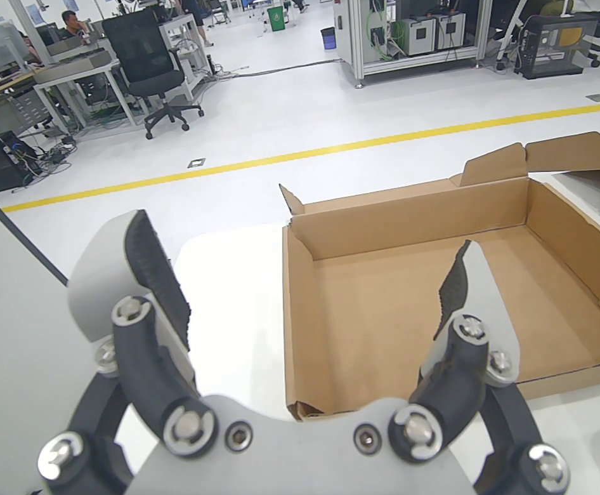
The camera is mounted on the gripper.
**20 ft — is the point at (476,80) closer than that to the camera? (yes/no)**
yes

**what depth is the point at (249,195) at**
about 6 ft

**Less than 20 ft from the camera: is that where the point at (541,82) is? (yes/no)**
yes

**How far into the scene is the point at (260,132), counting from the camera?**
about 8 ft

